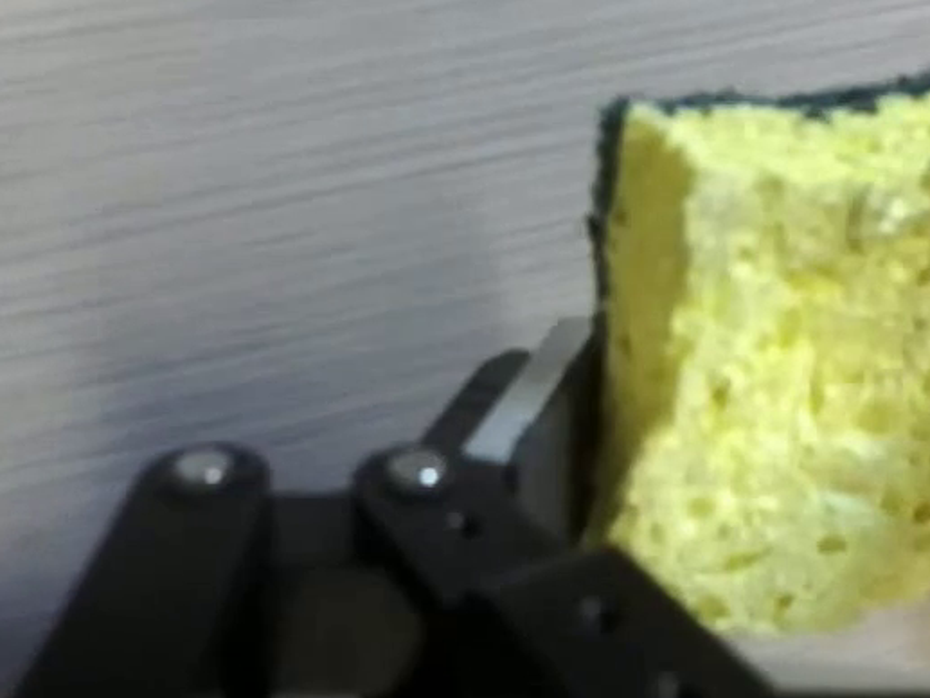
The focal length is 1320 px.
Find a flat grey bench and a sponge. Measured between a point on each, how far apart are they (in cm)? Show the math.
Flat grey bench: pixel (96, 27), depth ~ 18.0 cm
Sponge: pixel (844, 353), depth ~ 14.1 cm
Offset across the image ~ 10.1 cm
Depth offset = 18.0 - 14.1 = 3.9 cm
Straight-line distance = sqrt(offset across the image**2 + depth offset**2) = sqrt(10.1**2 + 3.9**2) = 10.8 cm
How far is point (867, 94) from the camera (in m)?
0.139
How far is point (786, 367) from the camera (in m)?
0.140
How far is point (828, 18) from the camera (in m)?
0.208
